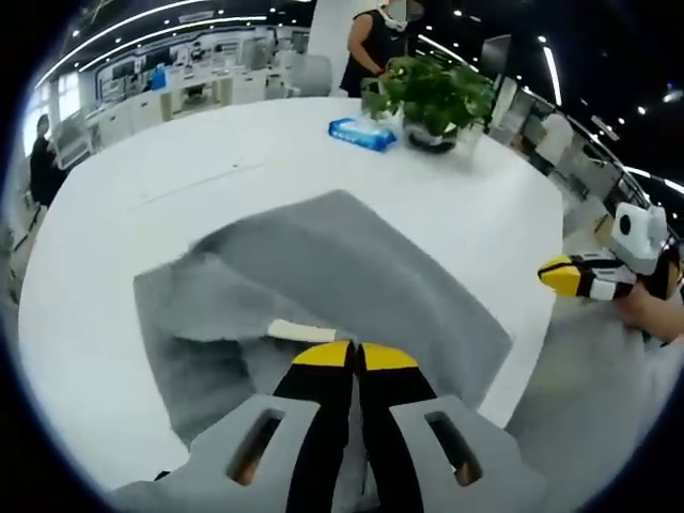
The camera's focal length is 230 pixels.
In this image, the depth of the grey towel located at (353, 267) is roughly 0.271 m.
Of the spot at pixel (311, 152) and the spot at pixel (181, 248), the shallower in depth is the spot at pixel (181, 248).
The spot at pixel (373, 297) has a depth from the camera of 0.247 m.
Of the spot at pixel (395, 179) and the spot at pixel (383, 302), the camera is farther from the spot at pixel (395, 179).
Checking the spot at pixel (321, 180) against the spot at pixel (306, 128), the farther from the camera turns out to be the spot at pixel (306, 128).
